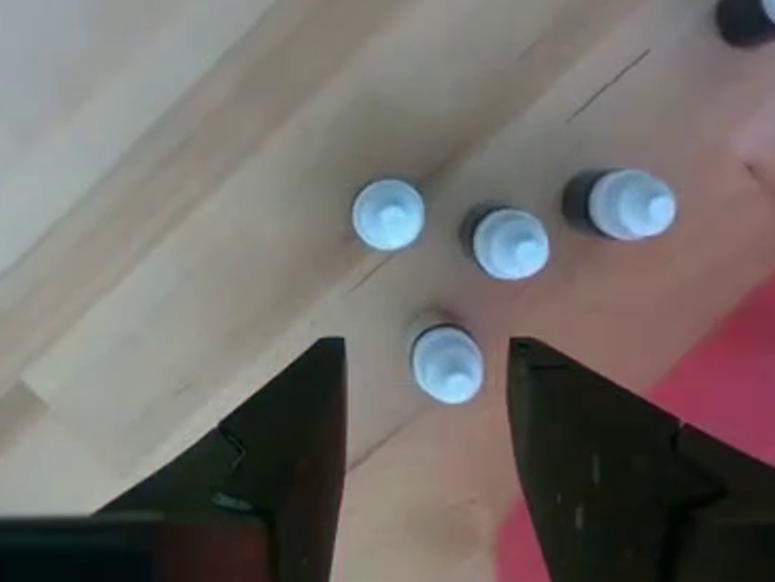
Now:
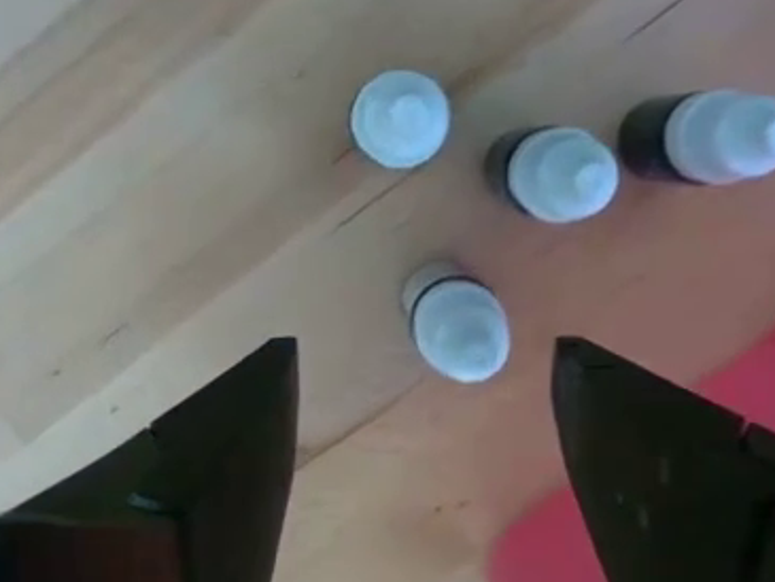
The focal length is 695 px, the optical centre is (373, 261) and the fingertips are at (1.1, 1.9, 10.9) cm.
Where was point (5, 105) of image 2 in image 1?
[93, 218]
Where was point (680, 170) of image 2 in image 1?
[604, 231]
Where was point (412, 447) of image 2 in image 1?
[422, 458]
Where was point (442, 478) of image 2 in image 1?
[446, 482]
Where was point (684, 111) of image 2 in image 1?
[600, 187]
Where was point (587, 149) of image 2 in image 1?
[524, 228]
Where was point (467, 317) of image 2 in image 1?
[450, 355]
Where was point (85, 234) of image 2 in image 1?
[158, 313]
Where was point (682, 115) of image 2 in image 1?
[599, 191]
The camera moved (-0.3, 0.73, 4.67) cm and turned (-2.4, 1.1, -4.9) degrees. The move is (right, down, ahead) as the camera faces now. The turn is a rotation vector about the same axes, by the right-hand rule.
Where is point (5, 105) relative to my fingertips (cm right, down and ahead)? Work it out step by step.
In image 1: (93, 218)
Lens distortion: small
With the camera's turn undone = (93, 218) rotated by (2.4, -1.1, 4.9) degrees = (82, 164)
Parallax in x = 82 - 5 = 77 px
Pixels from centre = 82 - 373 = -291 px
Depth = (focal length * move right - pixels from centre * move ahead) / parallax = (695 * (-0.3) - (-291) * 4.67) / 77 = (-208.5 - (-1358.97)) / 77 = 1150.47 / 77 = 14.9 cm
Right of the camera = (x - centre x) * depth / focal length = (5 - 373) * 14.9 / 695 = -7.9 cm
Down from the camera = (y - centre y) * depth / focal length = (105 - 261) * 14.9 / 695 = -3.3 cm
Offset = (right, down, depth) - fingertips = (-7.9, -3.3, 14.9) - (1.1, 1.9, 10.9) = (-9.0, -5.2, 4.0) cm
Would closing now pinch that exact spot? no
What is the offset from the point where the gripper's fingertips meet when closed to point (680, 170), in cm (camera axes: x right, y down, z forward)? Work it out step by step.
In image 1: (604, 231)
Lens distortion: small
With the camera's turn undone = (604, 231) rotated by (2.4, -1.1, 4.9) degrees = (593, 221)
Parallax in x = 593 - 680 = -87 px
Pixels from centre = 593 - 373 = 220 px
Depth = (focal length * move right - pixels from centre * move ahead) / parallax = (695 * (-0.3) - 220 * 4.67) / (-87) = (-208.5 - 1027.4) / (-87) = -1235.9 / (-87) = 14.2 cm
Right of the camera = (x - centre x) * depth / focal length = (680 - 373) * 14.2 / 695 = 6.3 cm
Down from the camera = (y - centre y) * depth / focal length = (170 - 261) * 14.2 / 695 = -1.9 cm
Offset = (right, down, depth) - fingertips = (6.3, -1.9, 14.2) - (1.1, 1.9, 10.9) = (5.2, -3.8, 3.3) cm
Would closing now pinch that exact spot? no
